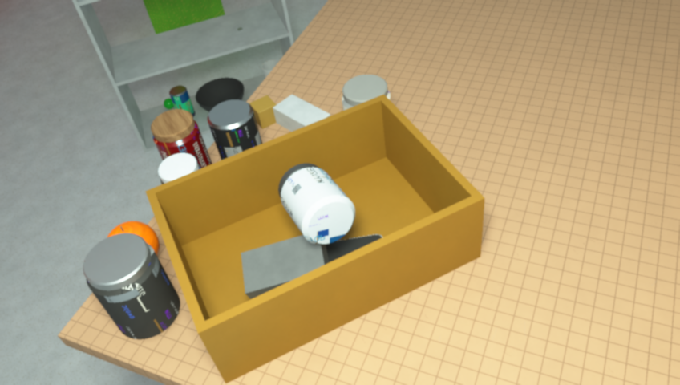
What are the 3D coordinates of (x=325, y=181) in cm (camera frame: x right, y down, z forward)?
(-1.9, -1.4, 78.7)

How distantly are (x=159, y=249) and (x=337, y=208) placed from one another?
32.4cm

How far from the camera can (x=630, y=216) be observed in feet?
2.818

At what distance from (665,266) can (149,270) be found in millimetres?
667

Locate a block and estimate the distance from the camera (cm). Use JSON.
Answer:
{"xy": [280, 264], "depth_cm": 80.8}

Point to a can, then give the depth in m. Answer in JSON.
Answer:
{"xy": [233, 127], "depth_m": 0.939}

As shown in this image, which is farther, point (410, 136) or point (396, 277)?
point (410, 136)

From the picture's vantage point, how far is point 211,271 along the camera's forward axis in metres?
0.880

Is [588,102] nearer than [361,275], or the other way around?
[361,275]

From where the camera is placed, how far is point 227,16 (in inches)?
87.68

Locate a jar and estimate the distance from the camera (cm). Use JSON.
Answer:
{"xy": [131, 285], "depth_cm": 74.0}

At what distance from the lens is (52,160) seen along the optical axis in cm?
225.7

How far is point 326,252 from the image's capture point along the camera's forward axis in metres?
0.842

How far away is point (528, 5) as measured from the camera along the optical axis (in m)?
1.278

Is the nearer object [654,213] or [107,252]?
[107,252]

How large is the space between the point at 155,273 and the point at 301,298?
195mm

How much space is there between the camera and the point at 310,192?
76.9cm

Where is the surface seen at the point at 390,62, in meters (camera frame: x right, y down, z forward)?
(0.099, -0.257, 1.196)

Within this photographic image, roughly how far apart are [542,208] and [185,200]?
0.520m

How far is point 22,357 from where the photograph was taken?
166.6 cm
